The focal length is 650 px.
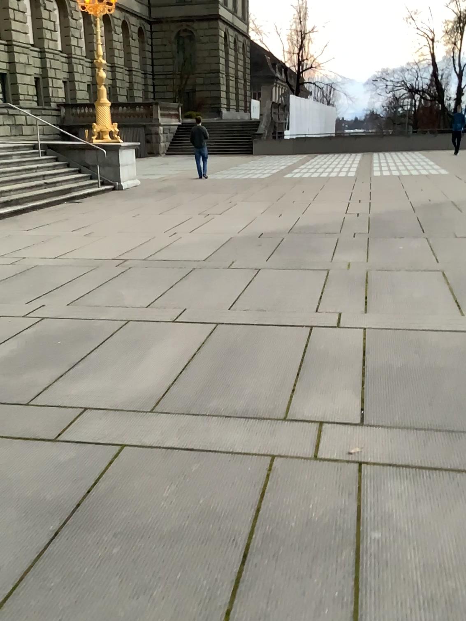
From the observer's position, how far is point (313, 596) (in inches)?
84.0

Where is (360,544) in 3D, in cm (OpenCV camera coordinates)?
(47, 86, 240)

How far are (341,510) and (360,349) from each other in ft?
6.60

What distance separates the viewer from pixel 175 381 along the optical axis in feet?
13.2

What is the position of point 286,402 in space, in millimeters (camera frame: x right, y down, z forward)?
(299, 519, 3679)

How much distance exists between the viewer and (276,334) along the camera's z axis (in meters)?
4.85

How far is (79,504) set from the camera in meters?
2.69

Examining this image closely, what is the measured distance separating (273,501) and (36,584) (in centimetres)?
98

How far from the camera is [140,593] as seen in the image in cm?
216

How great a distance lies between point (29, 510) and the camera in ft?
8.69

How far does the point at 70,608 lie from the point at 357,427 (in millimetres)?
1761

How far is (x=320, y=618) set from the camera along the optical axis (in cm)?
204

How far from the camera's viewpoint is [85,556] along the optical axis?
7.71 feet

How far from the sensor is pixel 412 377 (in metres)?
4.02

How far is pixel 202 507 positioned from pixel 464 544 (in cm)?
101

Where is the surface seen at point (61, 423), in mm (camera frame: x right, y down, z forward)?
(-910, 602, 3447)
